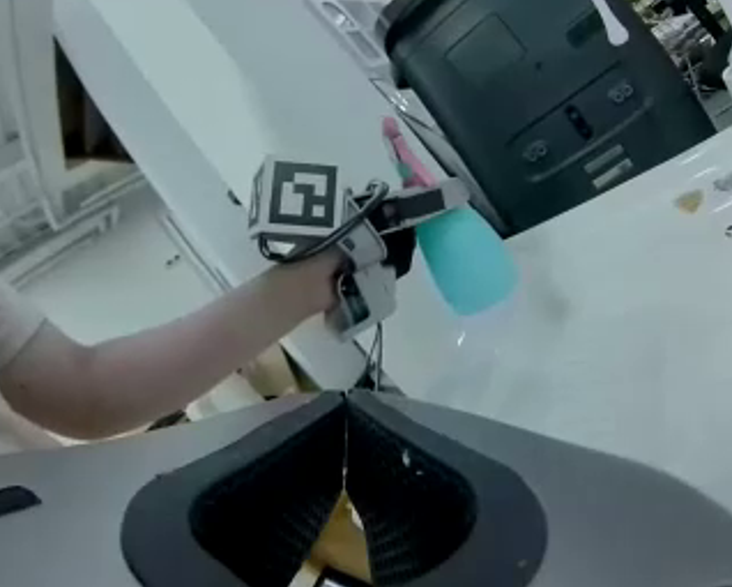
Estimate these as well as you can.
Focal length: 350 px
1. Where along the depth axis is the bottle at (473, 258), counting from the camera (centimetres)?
31.7 cm
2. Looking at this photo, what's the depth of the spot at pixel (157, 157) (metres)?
1.149 m
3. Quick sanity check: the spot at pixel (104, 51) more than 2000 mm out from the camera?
no
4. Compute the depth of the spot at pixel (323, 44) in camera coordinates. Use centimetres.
48.3 cm
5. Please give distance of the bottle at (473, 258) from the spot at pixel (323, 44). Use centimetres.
44.7 cm
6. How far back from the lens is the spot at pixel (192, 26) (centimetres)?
35.7 cm
